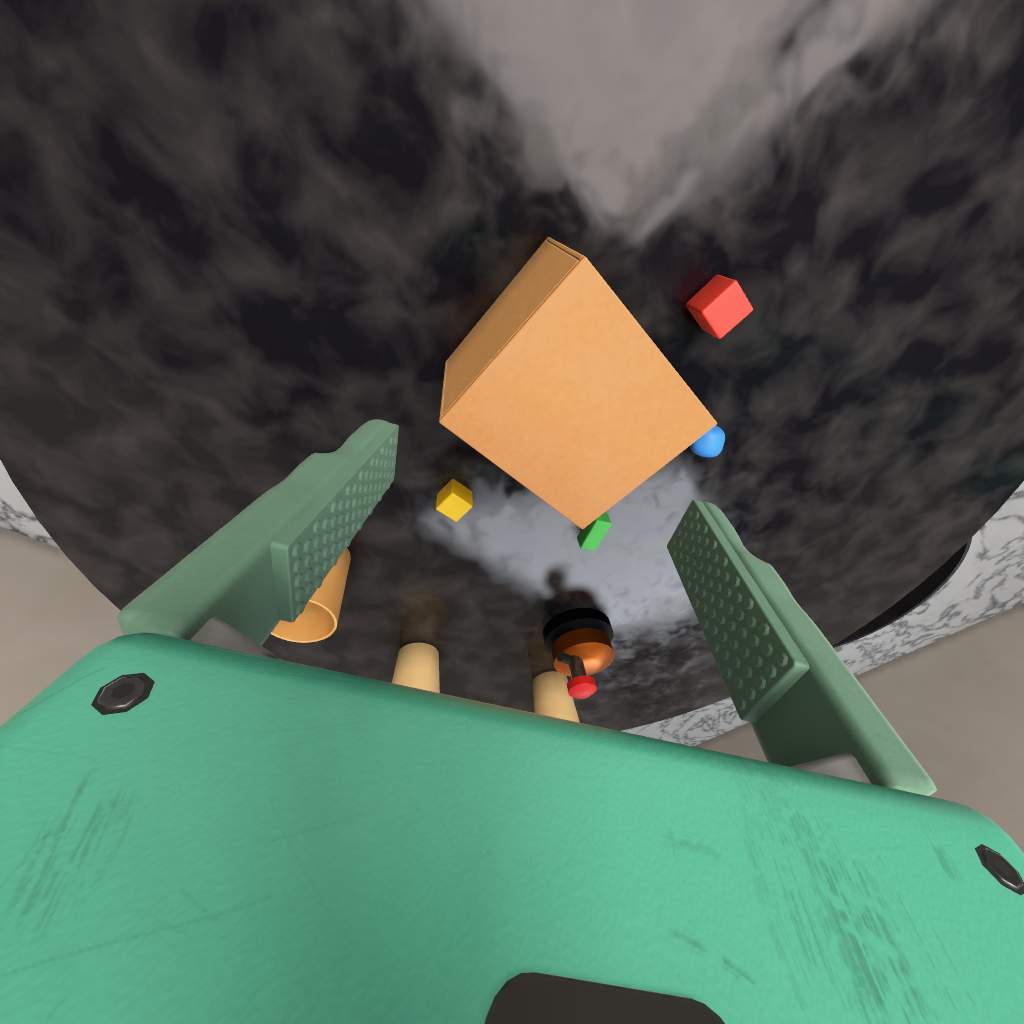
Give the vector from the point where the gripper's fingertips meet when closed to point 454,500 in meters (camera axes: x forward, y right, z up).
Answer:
(0.250, -0.067, 0.003)

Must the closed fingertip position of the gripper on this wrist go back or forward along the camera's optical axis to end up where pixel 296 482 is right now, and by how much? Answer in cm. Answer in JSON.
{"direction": "back", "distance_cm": 5.1}

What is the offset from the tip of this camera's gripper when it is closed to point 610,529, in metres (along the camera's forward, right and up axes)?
(0.330, 0.106, -0.029)

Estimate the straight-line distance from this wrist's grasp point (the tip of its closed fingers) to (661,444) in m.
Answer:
0.16

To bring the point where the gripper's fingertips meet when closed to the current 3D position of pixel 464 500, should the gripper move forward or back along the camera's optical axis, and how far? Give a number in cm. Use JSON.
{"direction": "forward", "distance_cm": 25.3}

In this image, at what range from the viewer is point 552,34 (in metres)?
0.23

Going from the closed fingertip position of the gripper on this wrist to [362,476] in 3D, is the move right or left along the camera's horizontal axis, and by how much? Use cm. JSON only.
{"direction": "left", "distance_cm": 5.1}

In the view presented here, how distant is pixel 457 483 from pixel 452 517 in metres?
0.04

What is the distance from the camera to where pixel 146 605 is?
60 mm

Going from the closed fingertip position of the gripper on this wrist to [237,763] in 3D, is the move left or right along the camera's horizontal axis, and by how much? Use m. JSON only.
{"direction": "left", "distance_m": 0.035}

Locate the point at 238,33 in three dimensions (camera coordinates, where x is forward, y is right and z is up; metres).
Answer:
(0.221, -0.149, 0.261)

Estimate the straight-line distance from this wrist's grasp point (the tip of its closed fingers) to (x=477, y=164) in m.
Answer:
0.25

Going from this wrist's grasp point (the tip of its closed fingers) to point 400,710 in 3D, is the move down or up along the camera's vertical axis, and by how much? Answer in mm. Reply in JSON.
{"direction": "down", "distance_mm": 29}

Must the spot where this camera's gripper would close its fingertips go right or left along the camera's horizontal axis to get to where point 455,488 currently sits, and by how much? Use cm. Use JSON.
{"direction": "left", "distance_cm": 6.6}

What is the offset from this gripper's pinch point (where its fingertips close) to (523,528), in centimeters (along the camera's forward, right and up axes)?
(31.7, 0.3, -2.7)

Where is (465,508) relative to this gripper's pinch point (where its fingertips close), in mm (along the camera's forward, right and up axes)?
(257, -57, -5)

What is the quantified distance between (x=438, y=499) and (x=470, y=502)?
0.03 m

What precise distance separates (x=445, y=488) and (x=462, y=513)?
3.1 centimetres

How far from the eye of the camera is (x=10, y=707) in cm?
104.7

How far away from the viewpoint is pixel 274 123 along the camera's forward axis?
243 millimetres
